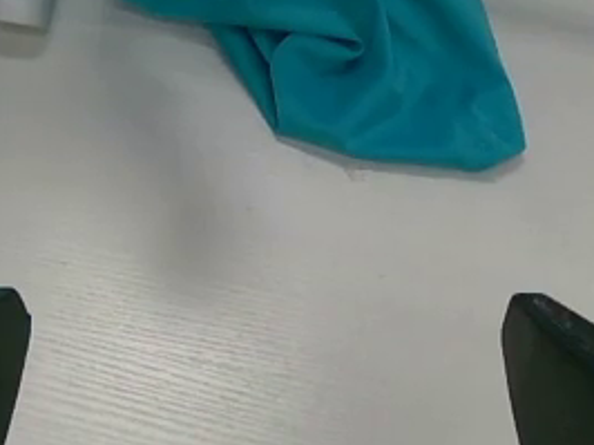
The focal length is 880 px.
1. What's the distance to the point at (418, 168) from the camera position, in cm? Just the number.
48.2
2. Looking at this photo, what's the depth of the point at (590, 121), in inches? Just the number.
20.3
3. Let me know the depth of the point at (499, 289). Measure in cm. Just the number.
45.5
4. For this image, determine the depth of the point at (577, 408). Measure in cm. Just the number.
11.1
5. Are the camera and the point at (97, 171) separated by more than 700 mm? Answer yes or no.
no
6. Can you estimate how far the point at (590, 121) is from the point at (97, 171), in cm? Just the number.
28.7
